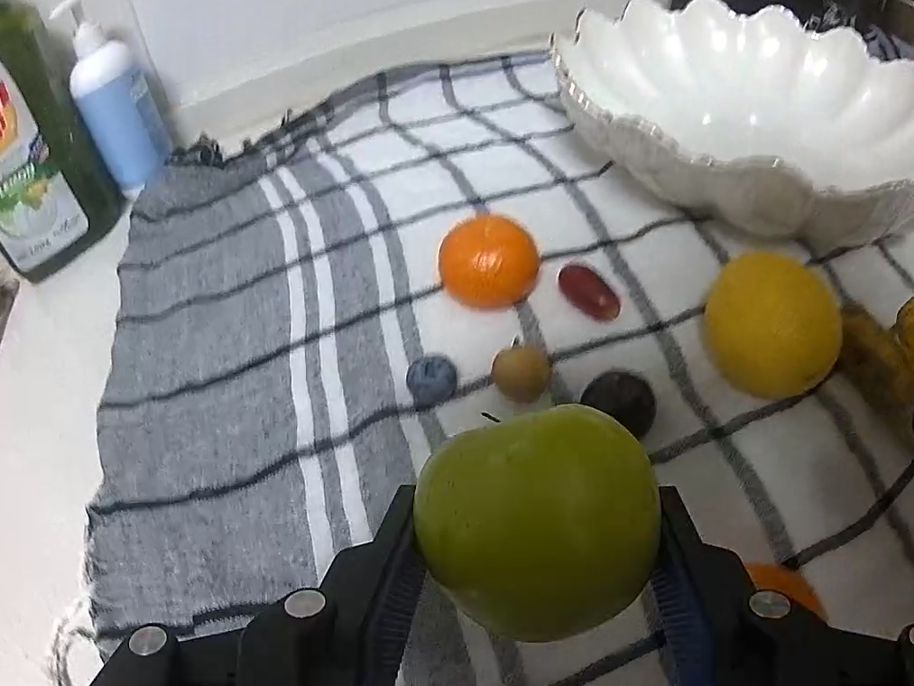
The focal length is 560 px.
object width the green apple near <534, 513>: 1.6 inches
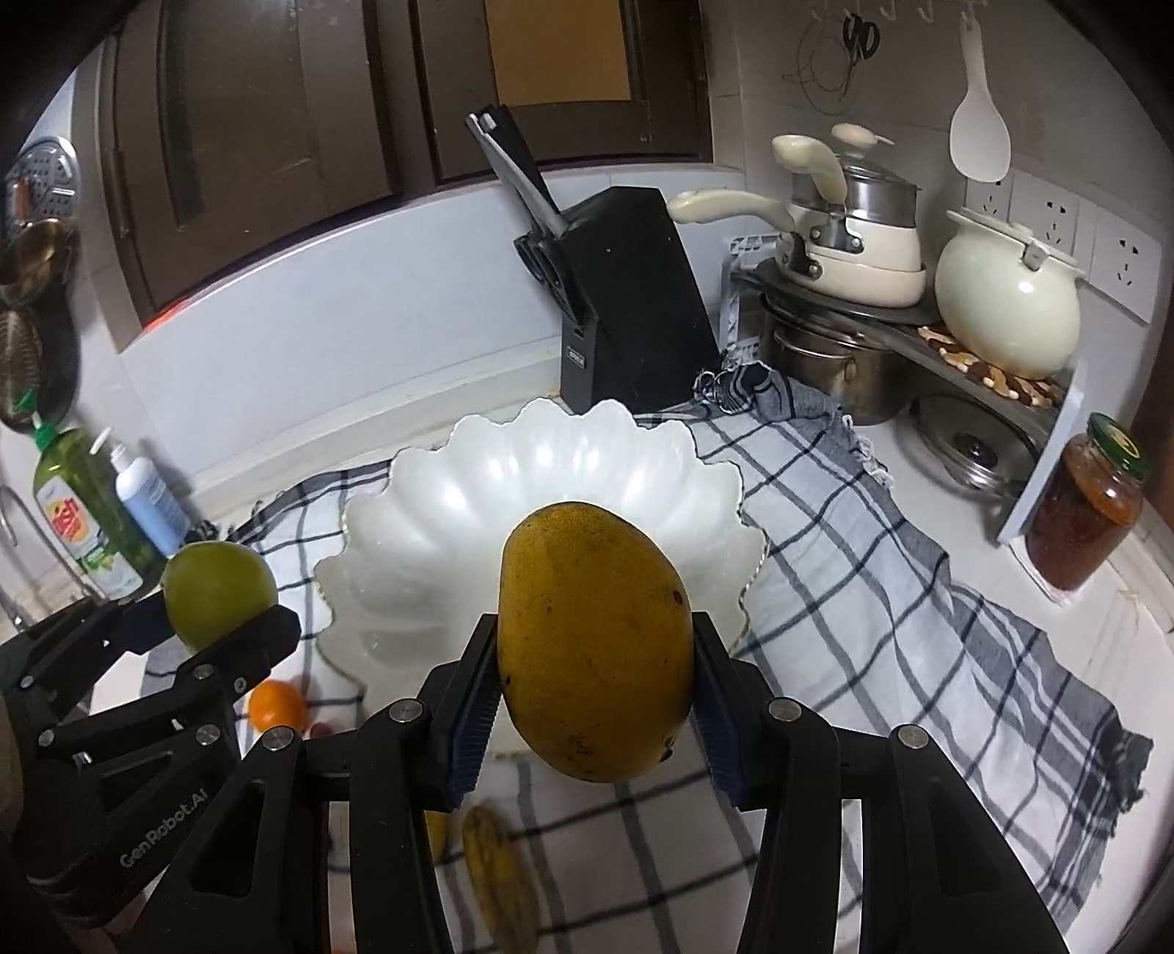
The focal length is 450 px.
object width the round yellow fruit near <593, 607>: 1.7 inches
